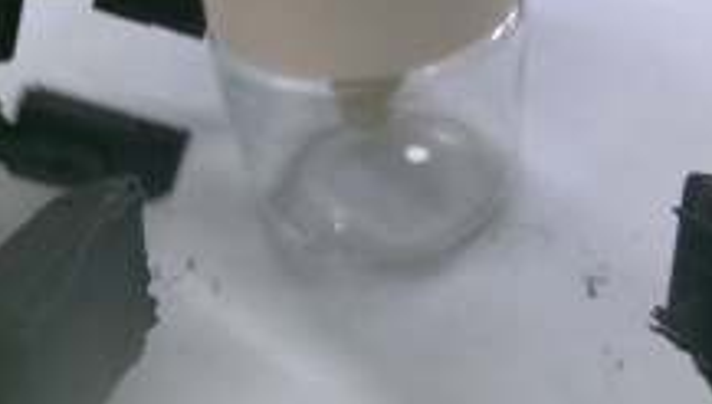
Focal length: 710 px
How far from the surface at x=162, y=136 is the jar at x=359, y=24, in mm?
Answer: 54mm
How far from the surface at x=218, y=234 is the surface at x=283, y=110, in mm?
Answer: 66mm
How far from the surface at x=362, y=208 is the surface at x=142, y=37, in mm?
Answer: 160mm
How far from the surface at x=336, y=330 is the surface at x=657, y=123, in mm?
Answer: 132mm
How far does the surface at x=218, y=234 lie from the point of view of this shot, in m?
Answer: 0.228m
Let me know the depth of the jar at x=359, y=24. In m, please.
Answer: 0.152m
